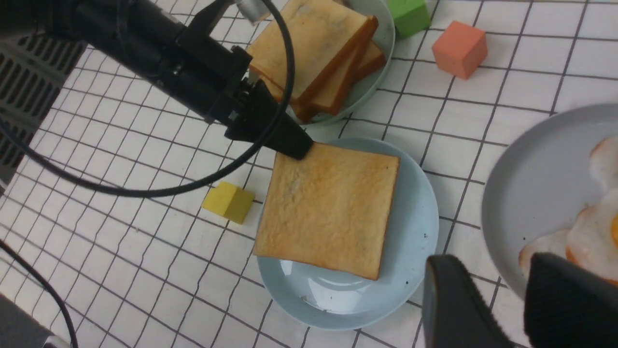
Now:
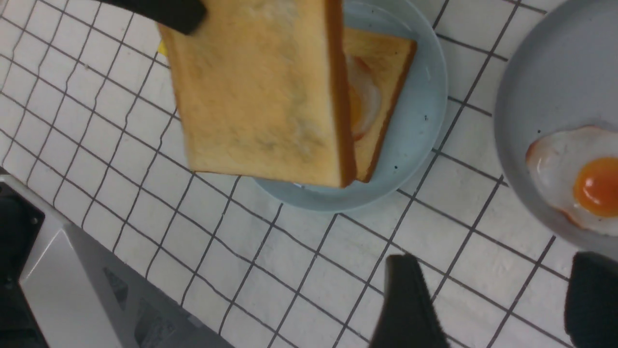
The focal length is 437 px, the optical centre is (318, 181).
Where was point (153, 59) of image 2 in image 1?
[195, 216]
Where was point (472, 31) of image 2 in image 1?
[450, 166]
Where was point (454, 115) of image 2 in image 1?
[448, 231]
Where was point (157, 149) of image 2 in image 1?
[194, 293]
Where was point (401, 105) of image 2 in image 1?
[403, 228]
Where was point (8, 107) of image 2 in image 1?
[64, 273]
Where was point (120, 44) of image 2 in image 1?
[167, 209]
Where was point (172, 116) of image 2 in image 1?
[209, 262]
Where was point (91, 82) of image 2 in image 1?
[139, 242]
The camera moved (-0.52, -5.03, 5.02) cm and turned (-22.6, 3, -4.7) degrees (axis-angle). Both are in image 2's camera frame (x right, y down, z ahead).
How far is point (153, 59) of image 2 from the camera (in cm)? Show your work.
In image 1: (195, 216)
Lens distortion: small
With the camera's turn undone = (195, 216) rotated by (22.6, -3, 4.7) degrees = (167, 26)
Parallax in y = 26 − 59 = -33 px
Pixels from centre = 26 − 181 = -155 px
Depth = (focal length × move down − pixels from centre × move ahead) / parallax = (437 × (-5.03) − (-155) × 5.02) / (-33) = (-2198.11 − (-778.1)) / (-33) = -1420.01 / (-33) = 43.0 cm
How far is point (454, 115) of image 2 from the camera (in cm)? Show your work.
In image 1: (448, 231)
Lens distortion: small
With the camera's turn undone = (448, 231) rotated by (22.6, -3, 4.7) degrees = (429, 66)
Parallax in y = 66 − 115 = -49 px
Pixels from centre = 66 − 181 = -115 px
Depth = (focal length × move down − pixels from centre × move ahead) / parallax = (437 × (-5.03) − (-115) × 5.02) / (-49) = (-2198.11 − (-577.3)) / (-49) = -1620.81 / (-49) = 33.1 cm
